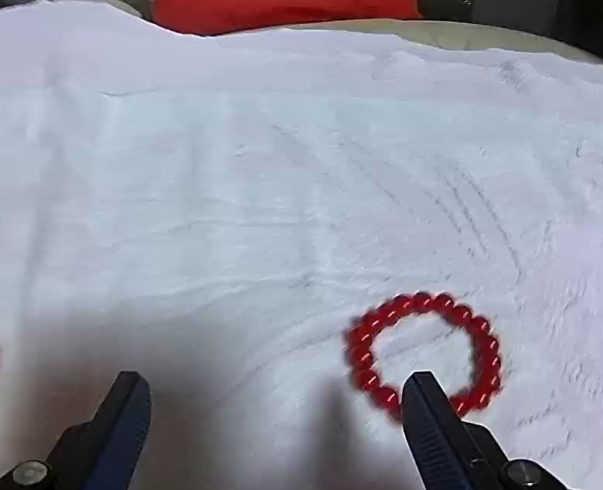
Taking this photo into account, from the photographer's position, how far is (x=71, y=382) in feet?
0.56

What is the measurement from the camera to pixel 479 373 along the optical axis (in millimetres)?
170

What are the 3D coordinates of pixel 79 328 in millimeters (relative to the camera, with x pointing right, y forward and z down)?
(-98, 192, 37)

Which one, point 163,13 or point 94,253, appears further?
point 163,13

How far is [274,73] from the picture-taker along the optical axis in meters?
0.39

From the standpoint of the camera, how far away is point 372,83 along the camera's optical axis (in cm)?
37.0

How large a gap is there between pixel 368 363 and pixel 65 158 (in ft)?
0.85

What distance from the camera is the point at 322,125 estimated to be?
0.32 metres

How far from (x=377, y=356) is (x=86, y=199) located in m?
0.19

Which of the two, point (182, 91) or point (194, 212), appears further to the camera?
point (182, 91)

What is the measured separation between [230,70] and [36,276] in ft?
0.87

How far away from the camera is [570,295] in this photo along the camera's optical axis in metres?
0.20

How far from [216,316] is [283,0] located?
1.836 feet

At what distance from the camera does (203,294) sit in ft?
0.68

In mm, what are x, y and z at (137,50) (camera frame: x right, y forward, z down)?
(-167, 441, -202)

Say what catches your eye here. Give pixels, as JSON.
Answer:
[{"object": "red bracelet", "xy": [422, 353]}]

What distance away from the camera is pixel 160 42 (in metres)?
0.47

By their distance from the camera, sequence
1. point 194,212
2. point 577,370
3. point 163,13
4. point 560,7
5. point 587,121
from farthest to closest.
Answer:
1. point 560,7
2. point 163,13
3. point 587,121
4. point 194,212
5. point 577,370
